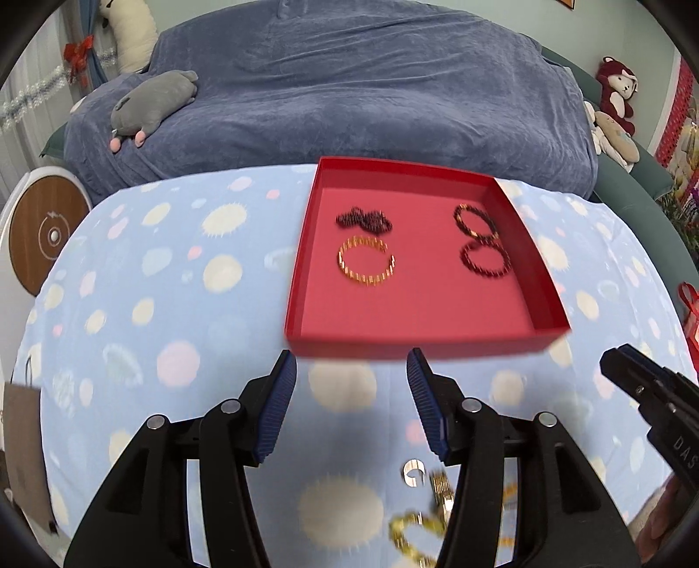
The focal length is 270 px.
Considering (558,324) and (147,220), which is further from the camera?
(147,220)

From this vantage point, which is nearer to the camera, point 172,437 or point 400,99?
point 172,437

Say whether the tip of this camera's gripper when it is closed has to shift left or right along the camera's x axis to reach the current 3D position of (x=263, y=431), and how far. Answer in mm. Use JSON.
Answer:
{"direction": "left", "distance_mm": 26}

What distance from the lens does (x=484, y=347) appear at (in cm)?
19.0

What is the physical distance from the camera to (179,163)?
2.254 ft

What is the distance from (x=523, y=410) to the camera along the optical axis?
0.183 m

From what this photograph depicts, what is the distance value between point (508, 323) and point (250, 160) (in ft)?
2.597

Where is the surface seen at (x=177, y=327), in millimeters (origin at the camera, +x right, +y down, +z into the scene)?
(-168, 43, 221)

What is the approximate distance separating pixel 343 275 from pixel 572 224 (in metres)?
0.432

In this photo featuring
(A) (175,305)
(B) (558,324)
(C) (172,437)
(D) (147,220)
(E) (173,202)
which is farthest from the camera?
(E) (173,202)

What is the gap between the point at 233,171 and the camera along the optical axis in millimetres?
388

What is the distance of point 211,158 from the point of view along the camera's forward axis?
700 millimetres

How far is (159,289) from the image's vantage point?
245mm

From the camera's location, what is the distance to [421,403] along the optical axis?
0.094m

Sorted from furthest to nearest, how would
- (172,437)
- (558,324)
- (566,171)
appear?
(566,171), (558,324), (172,437)

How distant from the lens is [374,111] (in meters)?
0.700

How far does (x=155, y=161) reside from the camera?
2.188 feet

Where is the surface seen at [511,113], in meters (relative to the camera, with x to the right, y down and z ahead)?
(0.674, -0.713, 0.802)

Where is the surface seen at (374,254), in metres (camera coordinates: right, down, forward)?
(0.026, -0.031, 0.283)

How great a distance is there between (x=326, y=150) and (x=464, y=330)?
2.258ft

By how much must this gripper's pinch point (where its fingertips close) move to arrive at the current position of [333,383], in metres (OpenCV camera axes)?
(-0.013, 0.044, 0.071)

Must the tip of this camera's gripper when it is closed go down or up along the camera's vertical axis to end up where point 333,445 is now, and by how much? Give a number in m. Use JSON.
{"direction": "down", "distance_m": 0.084}

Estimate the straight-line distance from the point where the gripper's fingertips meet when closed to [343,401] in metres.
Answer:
0.084

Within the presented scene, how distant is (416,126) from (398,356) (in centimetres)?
75.6

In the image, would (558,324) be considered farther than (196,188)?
No

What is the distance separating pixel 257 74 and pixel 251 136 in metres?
0.494

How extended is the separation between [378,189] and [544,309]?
25.5cm
